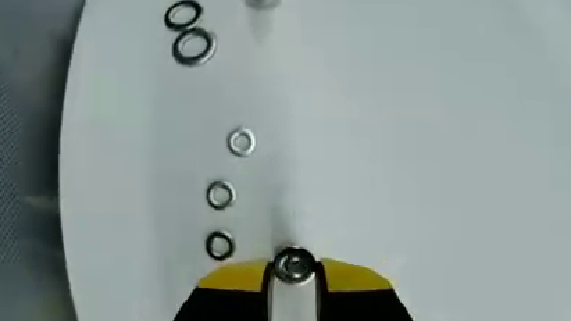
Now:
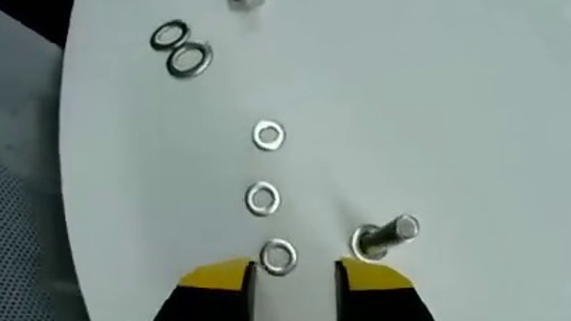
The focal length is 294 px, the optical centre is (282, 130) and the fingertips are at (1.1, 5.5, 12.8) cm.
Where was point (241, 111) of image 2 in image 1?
[225, 112]
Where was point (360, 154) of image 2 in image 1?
[316, 181]
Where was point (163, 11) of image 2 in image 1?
out of view
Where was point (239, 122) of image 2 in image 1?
[221, 122]
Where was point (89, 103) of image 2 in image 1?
[98, 64]
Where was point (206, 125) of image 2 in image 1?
[193, 117]
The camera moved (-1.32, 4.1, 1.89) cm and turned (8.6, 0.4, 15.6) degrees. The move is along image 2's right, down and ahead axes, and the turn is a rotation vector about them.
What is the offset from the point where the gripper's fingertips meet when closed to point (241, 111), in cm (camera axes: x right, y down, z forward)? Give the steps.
In image 1: (225, 112)
Lens distortion: small
With the camera's turn undone = (225, 112) rotated by (-8.6, -0.4, -15.6) degrees = (226, 172)
Disparity in y = 172 - 111 = 61 px
Pixels from centre = 172 - 130 = 42 px
Depth = (focal length * move down - pixels from centre * move ahead) / disparity = (294 * 4.1 - 42 * 1.89) / 61 = (1205.4 - 79.38) / 61 = 1126.02 / 61 = 18.5 cm
Right of the camera = (x - centre x) * depth / focal length = (241 - 282) * 18.5 / 294 = -2.6 cm
Down from the camera = (y - centre y) * depth / focal length = (111 - 130) * 18.5 / 294 = -1.2 cm
From the fingertips = (right, down, depth) - fingertips = (-2.6, -1.2, 18.5) - (1.1, 5.5, 12.8) = (-3.7, -6.7, 5.7) cm
If I closed now, would that point be between the fingertips? no
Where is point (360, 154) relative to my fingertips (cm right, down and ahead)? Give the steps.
In image 1: (316, 181)
Lens distortion: small
With the camera's turn undone = (316, 181) rotated by (-8.6, -0.4, -15.6) degrees = (334, 216)
Disparity in y = 216 - 154 = 62 px
Pixels from centre = 216 - 130 = 86 px
Depth = (focal length * move down - pixels from centre * move ahead) / disparity = (294 * 4.1 - 86 * 1.89) / 62 = (1205.4 - 162.54) / 62 = 1042.86 / 62 = 16.8 cm
Right of the camera = (x - centre x) * depth / focal length = (360 - 282) * 16.8 / 294 = 4.5 cm
Down from the camera = (y - centre y) * depth / focal length = (154 - 130) * 16.8 / 294 = 1.4 cm
From the fingertips = (right, down, depth) - fingertips = (4.5, 1.4, 16.8) - (1.1, 5.5, 12.8) = (3.4, -4.1, 4.0) cm
If I closed now, would that point be between the fingertips? no
